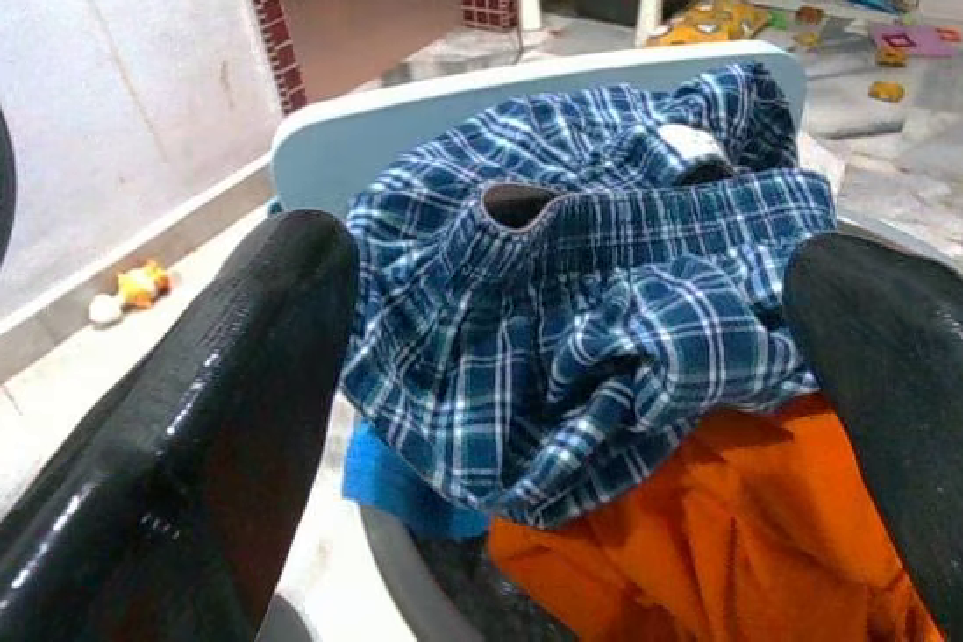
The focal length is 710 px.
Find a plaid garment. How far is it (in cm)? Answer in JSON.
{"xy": [555, 321], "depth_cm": 25.9}
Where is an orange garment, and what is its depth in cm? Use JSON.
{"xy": [753, 537], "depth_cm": 26.3}
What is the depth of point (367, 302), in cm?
24.7
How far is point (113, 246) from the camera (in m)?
1.250
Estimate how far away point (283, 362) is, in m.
0.072
